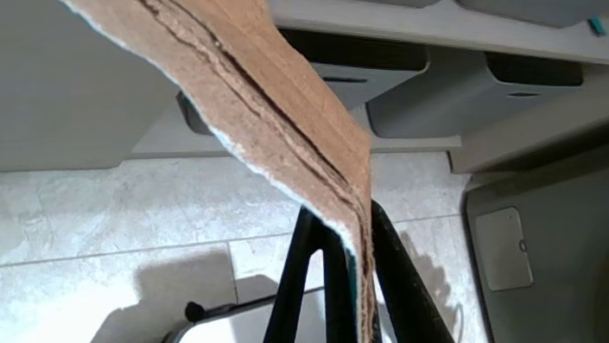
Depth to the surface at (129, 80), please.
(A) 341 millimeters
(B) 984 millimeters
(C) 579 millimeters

(C) 579 millimeters

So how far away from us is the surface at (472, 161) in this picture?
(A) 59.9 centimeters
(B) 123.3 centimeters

(B) 123.3 centimeters

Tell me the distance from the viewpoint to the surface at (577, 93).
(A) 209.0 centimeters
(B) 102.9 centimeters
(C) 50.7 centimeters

(B) 102.9 centimeters

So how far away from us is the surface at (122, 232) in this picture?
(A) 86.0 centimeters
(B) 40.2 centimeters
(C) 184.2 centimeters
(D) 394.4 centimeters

(A) 86.0 centimeters

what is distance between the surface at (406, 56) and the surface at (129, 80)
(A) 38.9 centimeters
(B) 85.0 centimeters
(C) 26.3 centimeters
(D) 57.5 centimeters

(A) 38.9 centimeters

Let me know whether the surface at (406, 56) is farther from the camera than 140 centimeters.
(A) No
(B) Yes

(A) No

